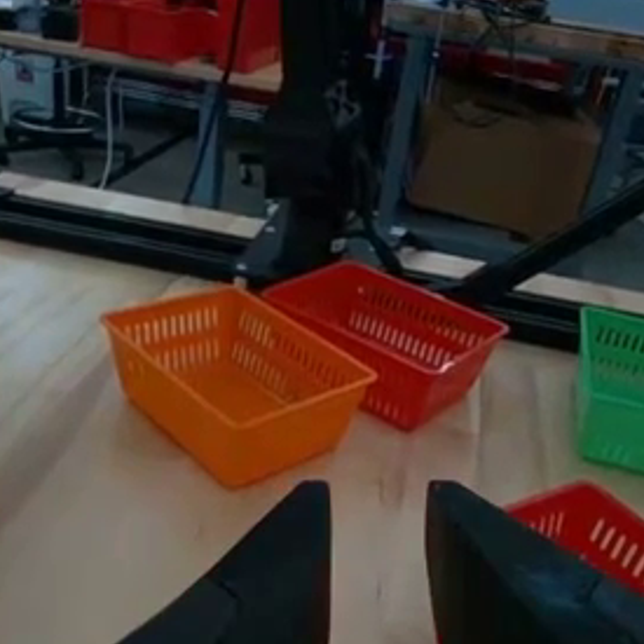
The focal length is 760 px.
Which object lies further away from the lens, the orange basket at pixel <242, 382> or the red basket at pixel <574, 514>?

The orange basket

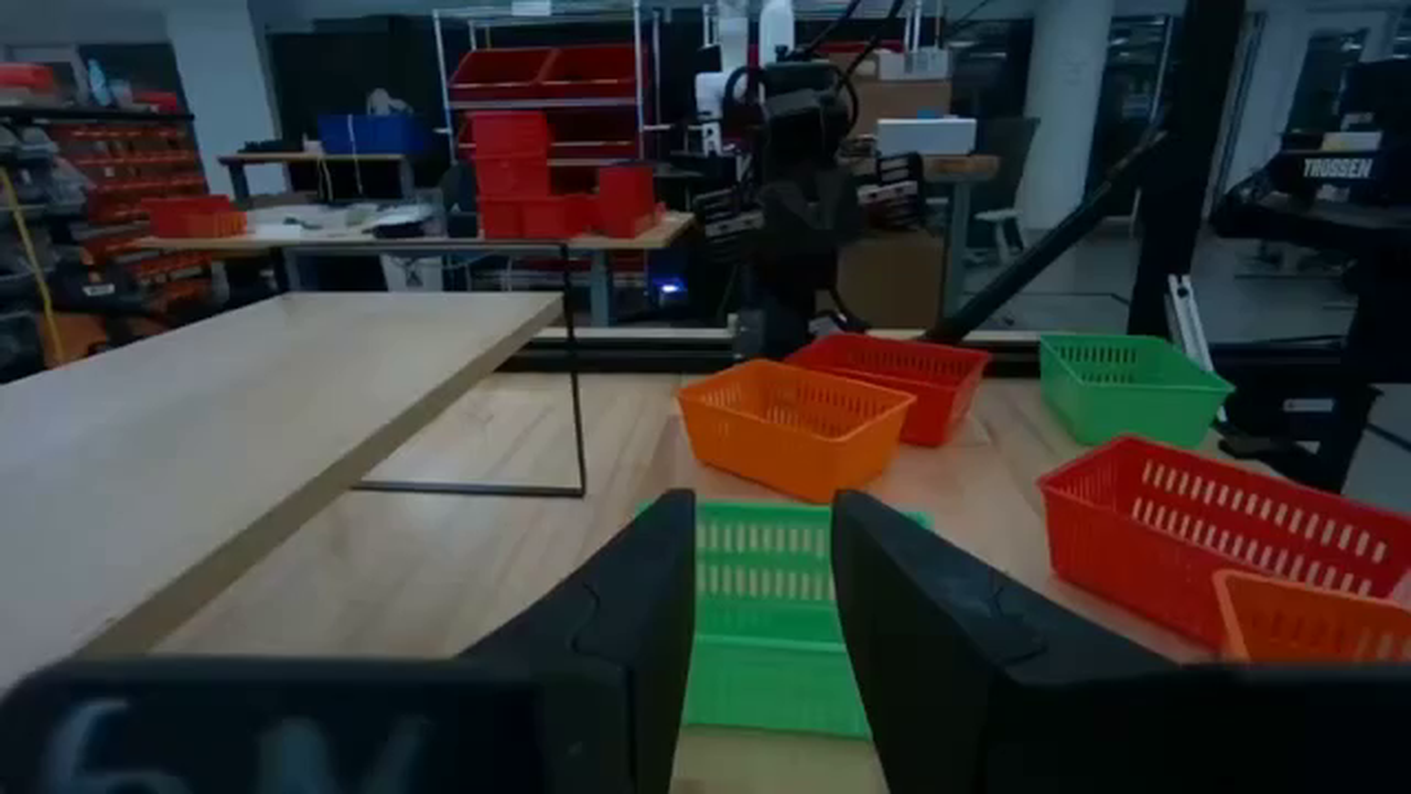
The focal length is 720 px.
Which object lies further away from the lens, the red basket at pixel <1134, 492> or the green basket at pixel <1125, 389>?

The green basket

